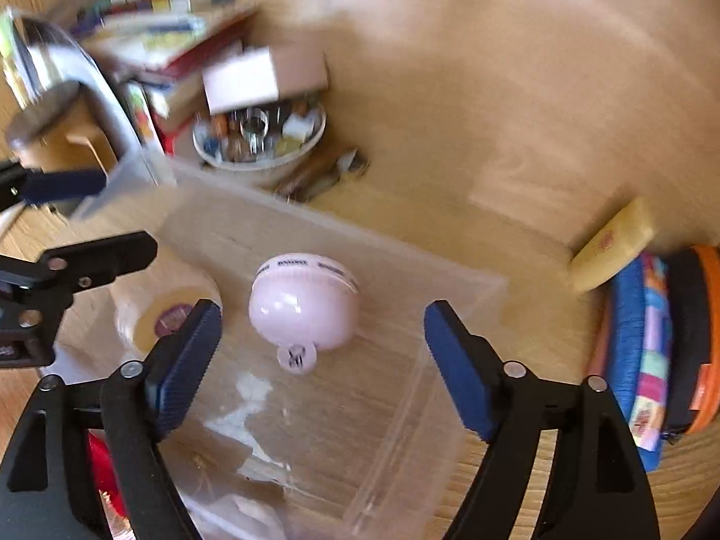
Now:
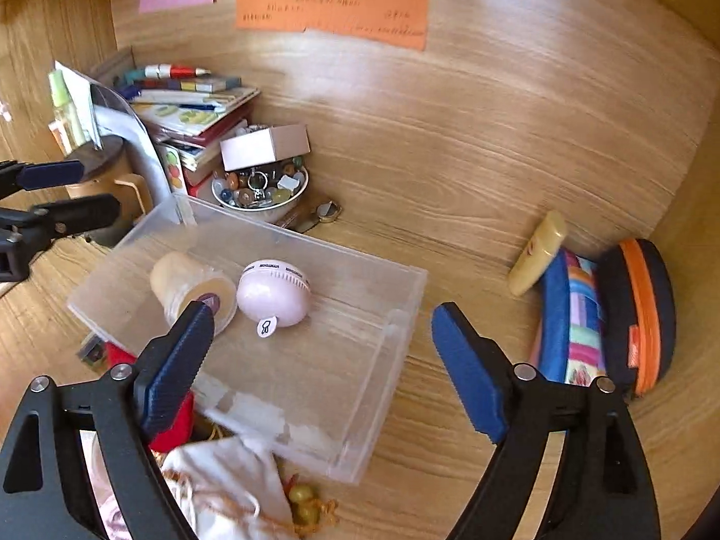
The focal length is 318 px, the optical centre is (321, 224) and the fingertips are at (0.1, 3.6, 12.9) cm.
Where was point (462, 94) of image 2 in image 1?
[550, 23]
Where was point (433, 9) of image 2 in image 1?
out of view
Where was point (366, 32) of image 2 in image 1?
out of view
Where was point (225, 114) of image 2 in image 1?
[208, 35]
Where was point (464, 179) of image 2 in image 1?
[537, 138]
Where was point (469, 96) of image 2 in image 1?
[559, 28]
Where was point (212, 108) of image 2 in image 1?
[189, 28]
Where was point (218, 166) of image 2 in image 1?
[200, 108]
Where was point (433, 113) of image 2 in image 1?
[506, 45]
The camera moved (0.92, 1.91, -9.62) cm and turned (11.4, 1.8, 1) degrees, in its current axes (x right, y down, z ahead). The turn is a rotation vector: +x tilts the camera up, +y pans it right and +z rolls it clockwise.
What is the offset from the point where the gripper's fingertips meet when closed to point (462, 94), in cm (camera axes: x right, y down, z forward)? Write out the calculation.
Match in image 1: (550, 23)
Lens distortion: too large to triangulate
Depth by eye ≈ 25.5 cm
Right of the camera ≈ 13.1 cm
Down from the camera ≈ -12.1 cm
From the fingertips = (right, down, depth) - fingertips = (13.1, -12.1, 25.5) - (0.1, 3.6, 12.9) = (13.0, -15.7, 12.6) cm
Would the fingertips close on that exact spot? no
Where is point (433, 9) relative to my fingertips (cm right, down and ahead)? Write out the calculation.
Match in image 1: out of view, so can't triangulate
Depth by eye ≈ 21.5 cm
Right of the camera ≈ 9.7 cm
Down from the camera ≈ -18.6 cm
From the fingertips = (right, down, depth) - fingertips = (9.7, -18.6, 21.5) - (0.1, 3.6, 12.9) = (9.6, -22.2, 8.6) cm
Would the fingertips close on that exact spot? no
